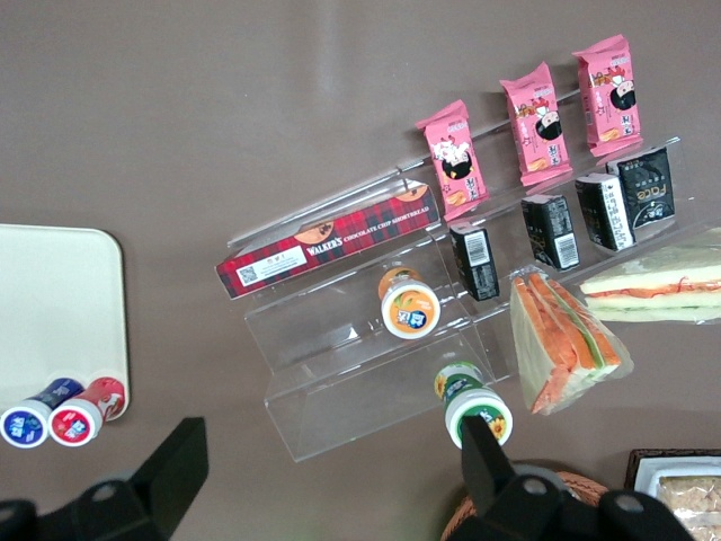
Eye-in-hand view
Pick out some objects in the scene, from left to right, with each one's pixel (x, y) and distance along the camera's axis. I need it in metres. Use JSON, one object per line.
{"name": "blue white bottle", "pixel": [24, 425], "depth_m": 0.513}
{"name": "white tray", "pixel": [62, 311], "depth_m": 0.570}
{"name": "red plaid box", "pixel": [248, 271], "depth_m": 0.458}
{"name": "orange white bottle", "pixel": [410, 309], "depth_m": 0.410}
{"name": "pink snack packet", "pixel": [447, 134], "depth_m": 0.478}
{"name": "small black box", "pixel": [470, 242], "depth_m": 0.426}
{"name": "pink snack packet", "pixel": [535, 123], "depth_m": 0.478}
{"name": "small black box", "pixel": [548, 221], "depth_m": 0.424}
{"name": "wrapped sandwich", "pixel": [563, 351], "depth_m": 0.351}
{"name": "small black box", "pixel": [602, 204], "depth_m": 0.426}
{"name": "pink snack packet", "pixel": [605, 74], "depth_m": 0.470}
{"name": "small black box", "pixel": [644, 177], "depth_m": 0.441}
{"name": "white tray", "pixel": [650, 470], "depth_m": 0.613}
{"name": "wrapped sandwich", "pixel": [681, 281], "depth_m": 0.368}

